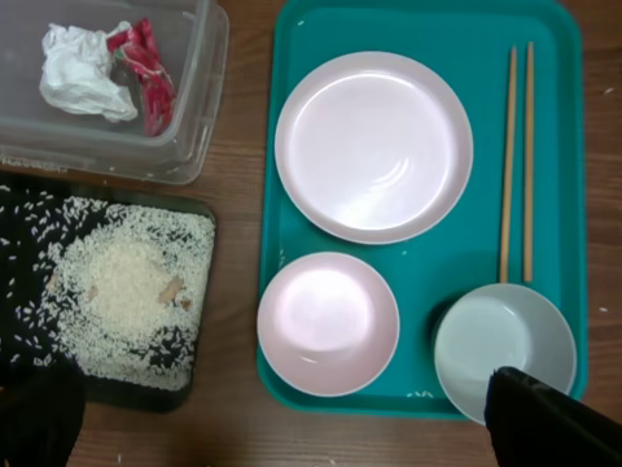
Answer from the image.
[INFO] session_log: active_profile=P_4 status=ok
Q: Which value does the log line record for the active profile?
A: The log line records the active profile as P_4.
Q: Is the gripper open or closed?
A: The gripper is open.
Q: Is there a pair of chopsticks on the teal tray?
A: Yes, a pair of chopsticks lies on the teal tray.
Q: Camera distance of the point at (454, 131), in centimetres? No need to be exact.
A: Around 41 cm.
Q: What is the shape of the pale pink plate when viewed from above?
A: The pale pink plate is round.
